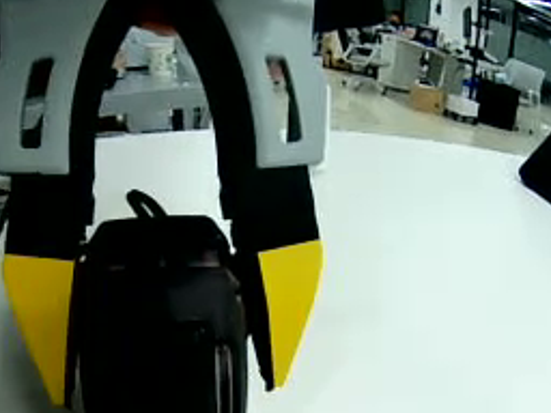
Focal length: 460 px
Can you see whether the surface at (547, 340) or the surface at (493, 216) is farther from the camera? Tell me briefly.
Farther: the surface at (493, 216)
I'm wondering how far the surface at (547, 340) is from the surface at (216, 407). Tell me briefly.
approx 24.0 cm
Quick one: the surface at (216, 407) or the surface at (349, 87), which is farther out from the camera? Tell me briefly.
It's the surface at (349, 87).
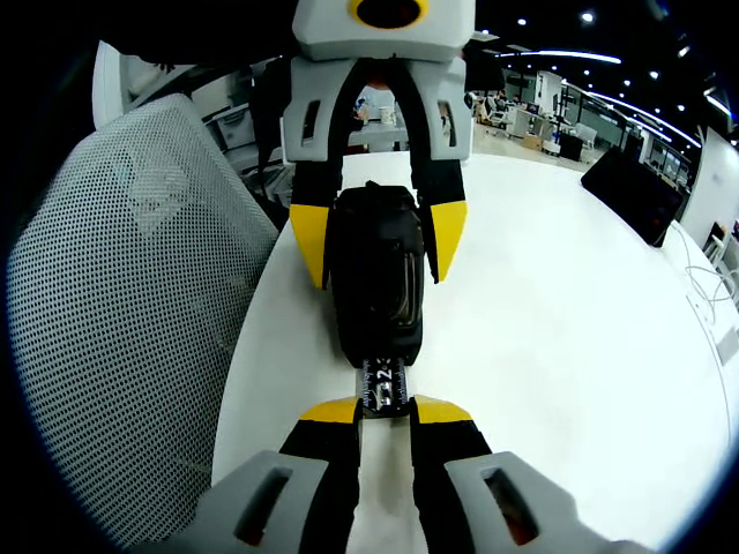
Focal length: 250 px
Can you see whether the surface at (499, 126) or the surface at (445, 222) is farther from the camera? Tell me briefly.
Farther: the surface at (499, 126)
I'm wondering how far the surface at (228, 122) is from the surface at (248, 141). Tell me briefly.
approx 16.5 cm
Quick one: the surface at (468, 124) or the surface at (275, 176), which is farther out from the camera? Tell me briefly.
It's the surface at (275, 176).
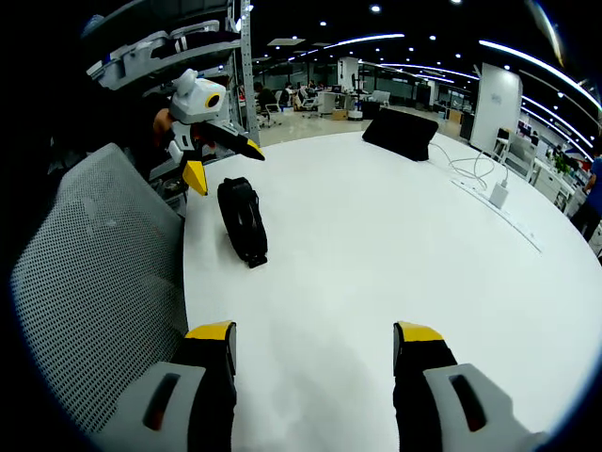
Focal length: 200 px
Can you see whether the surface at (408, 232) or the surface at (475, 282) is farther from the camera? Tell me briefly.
Farther: the surface at (408, 232)
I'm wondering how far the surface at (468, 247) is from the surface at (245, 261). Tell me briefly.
approx 33.1 cm
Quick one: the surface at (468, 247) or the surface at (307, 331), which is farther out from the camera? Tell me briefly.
It's the surface at (468, 247).
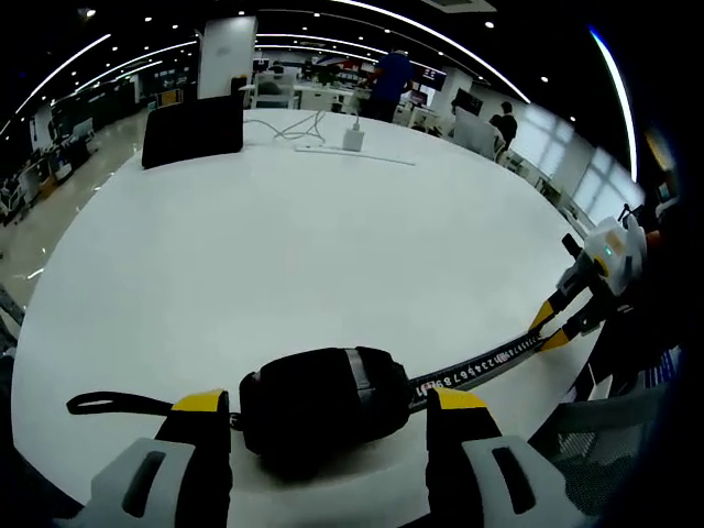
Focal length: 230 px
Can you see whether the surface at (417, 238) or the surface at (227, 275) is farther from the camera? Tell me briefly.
Farther: the surface at (417, 238)
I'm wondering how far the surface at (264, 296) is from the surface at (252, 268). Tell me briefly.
approx 3.4 cm
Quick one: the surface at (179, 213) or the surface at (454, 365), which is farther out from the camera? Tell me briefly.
It's the surface at (179, 213).
